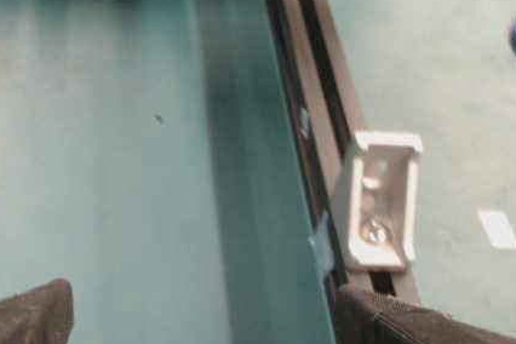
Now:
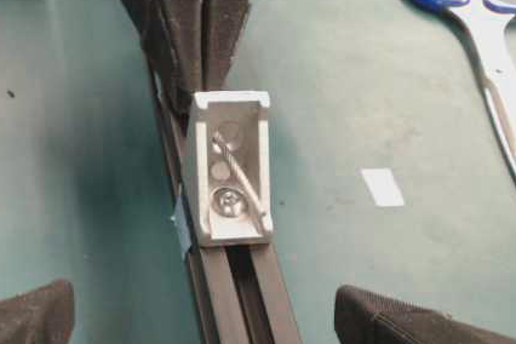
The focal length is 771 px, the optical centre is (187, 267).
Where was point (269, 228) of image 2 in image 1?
[411, 258]
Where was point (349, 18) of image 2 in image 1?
[468, 70]
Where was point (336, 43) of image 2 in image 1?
[455, 92]
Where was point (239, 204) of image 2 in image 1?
[384, 234]
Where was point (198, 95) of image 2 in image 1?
[358, 135]
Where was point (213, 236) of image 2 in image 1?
[360, 261]
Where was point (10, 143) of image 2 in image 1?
[161, 163]
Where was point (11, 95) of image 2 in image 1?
[161, 119]
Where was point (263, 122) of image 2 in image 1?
[413, 164]
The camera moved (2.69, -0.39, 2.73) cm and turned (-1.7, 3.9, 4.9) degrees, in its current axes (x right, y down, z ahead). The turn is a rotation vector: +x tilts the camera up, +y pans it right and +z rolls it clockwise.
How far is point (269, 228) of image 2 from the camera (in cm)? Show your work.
Same point in image 1: (411, 258)
Lens distortion: small
With the camera's turn undone = (411, 258) rotated by (1.7, -3.9, -4.9) degrees = (353, 219)
Shift in x = 353 − 269 = 84 px
Pixels from centre = 353 − 187 = 166 px
Depth = (focal length × move right − pixels from centre × move ahead) ÷ shift = (771 × 2.69 − 166 × 2.73) ÷ 84 = (2073.99 − 453.18) ÷ 84 = 1620.81 ÷ 84 = 19.3 cm
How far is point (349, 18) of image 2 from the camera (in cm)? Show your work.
Same point in image 1: (468, 70)
Lens distortion: small
With the camera's turn undone = (468, 70) rotated by (1.7, -3.9, -4.9) degrees = (394, 29)
Shift in x = 394 − 349 = 45 px
Pixels from centre = 394 − 187 = 207 px
Depth = (focal length × move right − pixels from centre × move ahead) ÷ shift = (771 × 2.69 − 207 × 2.73) ÷ 45 = (2073.99 − 565.11) ÷ 45 = 1508.88 ÷ 45 = 33.5 cm
